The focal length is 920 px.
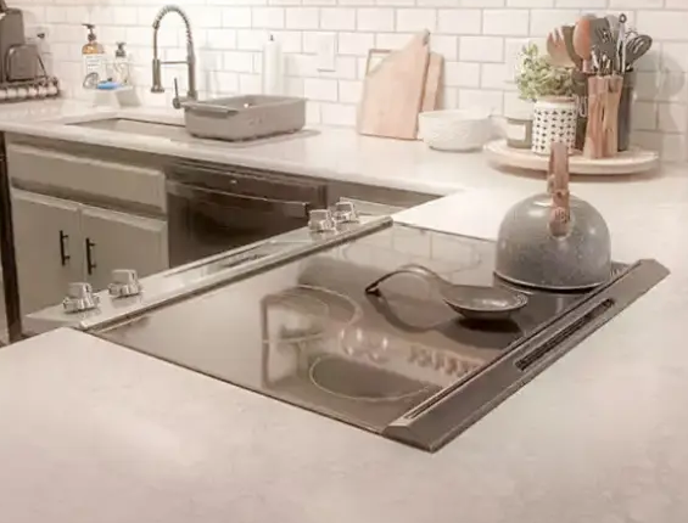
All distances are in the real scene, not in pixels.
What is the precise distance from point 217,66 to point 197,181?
0.98 meters

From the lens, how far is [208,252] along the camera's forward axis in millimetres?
3044

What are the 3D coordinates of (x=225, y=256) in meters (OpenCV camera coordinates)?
(-0.23, -0.01, 1.83)

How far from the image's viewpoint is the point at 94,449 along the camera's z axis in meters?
1.04

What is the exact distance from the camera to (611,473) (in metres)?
0.99

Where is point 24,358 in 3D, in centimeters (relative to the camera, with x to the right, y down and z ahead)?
(-45, 14, 131)

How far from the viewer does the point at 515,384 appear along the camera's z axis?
3.90 ft

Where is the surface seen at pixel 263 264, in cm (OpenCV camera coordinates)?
(-15, 0, 172)

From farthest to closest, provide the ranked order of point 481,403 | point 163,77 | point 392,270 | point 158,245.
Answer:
point 163,77, point 158,245, point 392,270, point 481,403

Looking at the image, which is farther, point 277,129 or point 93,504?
point 277,129

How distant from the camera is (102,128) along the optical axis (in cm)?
362

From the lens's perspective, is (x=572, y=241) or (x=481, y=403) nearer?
(x=481, y=403)

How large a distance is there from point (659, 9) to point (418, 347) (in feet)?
5.79

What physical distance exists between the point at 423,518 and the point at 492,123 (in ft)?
7.41

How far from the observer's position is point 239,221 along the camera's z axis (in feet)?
9.54

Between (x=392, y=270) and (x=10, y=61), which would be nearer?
(x=392, y=270)

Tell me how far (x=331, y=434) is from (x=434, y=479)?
15 centimetres

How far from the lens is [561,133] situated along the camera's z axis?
2503mm

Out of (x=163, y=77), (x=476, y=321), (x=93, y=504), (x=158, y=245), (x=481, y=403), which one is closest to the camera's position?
(x=93, y=504)

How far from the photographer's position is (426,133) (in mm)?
3000

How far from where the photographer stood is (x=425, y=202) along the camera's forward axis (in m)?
2.42

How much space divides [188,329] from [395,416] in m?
0.43

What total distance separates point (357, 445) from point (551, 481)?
0.70 ft
